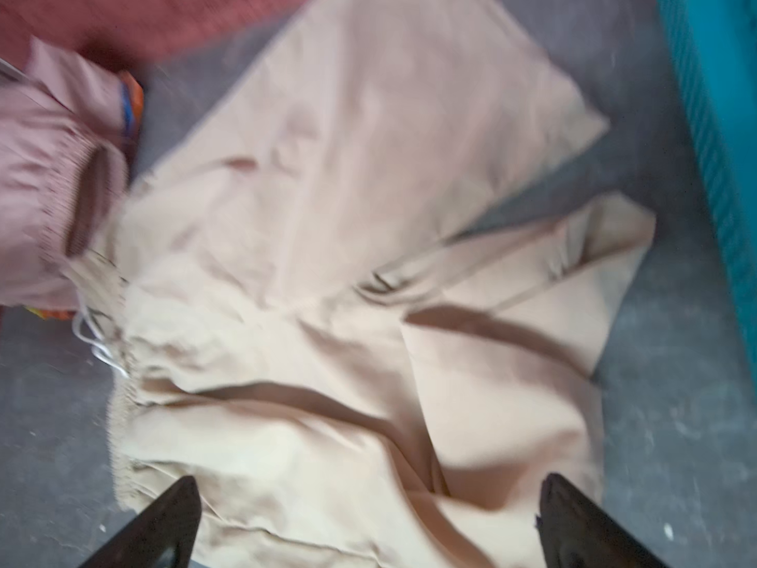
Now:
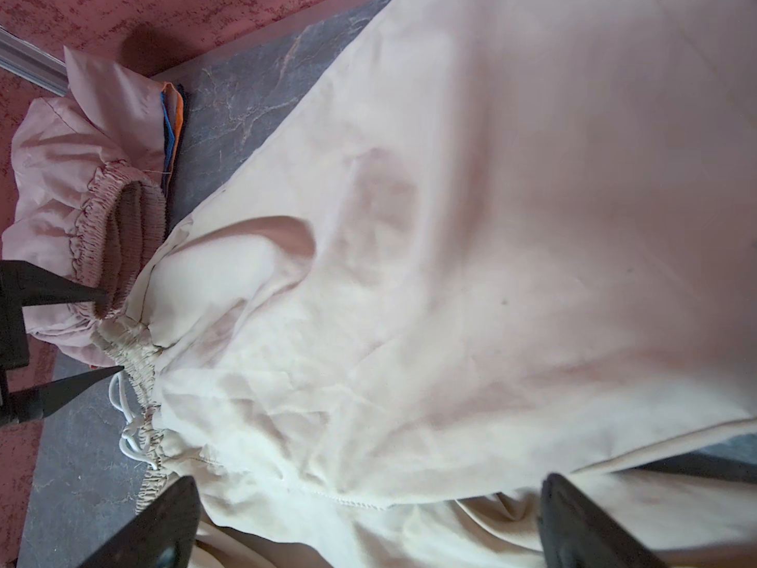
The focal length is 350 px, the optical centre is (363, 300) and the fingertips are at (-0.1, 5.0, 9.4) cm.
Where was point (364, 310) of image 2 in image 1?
[294, 192]
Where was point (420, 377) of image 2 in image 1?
[330, 216]
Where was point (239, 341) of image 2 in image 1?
[205, 227]
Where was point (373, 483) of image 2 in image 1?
[307, 287]
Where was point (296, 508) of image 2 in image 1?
[255, 346]
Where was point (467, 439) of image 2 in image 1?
[360, 242]
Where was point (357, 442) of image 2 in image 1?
[295, 269]
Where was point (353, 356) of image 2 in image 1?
[288, 223]
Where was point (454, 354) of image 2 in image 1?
[347, 196]
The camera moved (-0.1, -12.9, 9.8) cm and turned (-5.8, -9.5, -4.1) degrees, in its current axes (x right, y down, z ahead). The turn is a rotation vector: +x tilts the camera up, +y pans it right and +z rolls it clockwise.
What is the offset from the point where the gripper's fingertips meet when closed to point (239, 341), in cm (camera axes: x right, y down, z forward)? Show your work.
Same point in image 1: (205, 227)
Lens distortion: small
Corrected for the turn = (205, 227) rotated by (5.8, 9.5, 4.1) degrees = (274, 186)
Shift in y = 186 − 341 = -155 px
Pixels from centre = 186 − 300 = -114 px
Depth = (focal length × move down − pixels from centre × move ahead) ÷ shift = (350 × (-12.9) − (-114) × 9.8) ÷ (-155) = (-4515 − (-1117.2)) ÷ (-155) = -3397.8 ÷ (-155) = 21.9 cm
Right of the camera ≈ -7.8 cm
Down from the camera ≈ 2.4 cm
Offset = (right, down, depth) − fingertips = (-7.8, 2.4, 21.9) − (-0.1, 5.0, 9.4) = (-7.7, -2.6, 12.5) cm
Between the fingers? no
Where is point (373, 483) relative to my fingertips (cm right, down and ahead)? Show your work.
Same point in image 1: (307, 287)
Lens distortion: small
Corrected for the turn = (307, 287) rotated by (5.8, 9.5, 4.1) degrees = (368, 250)
Shift in y = 250 − 483 = -233 px
Pixels from centre = 250 − 300 = -50 px
Depth = (focal length × move down − pixels from centre × move ahead) ÷ shift = (350 × (-12.9) − (-50) × 9.8) ÷ (-233) = (-4515 − (-490)) ÷ (-233) = -4025 ÷ (-233) = 17.3 cm
Right of the camera ≈ 0.5 cm
Down from the camera ≈ 8.5 cm
Offset = (right, down, depth) − fingertips = (0.5, 8.5, 17.3) − (-0.1, 5.0, 9.4) = (0.6, 3.5, 7.9) cm
Between the fingers? no
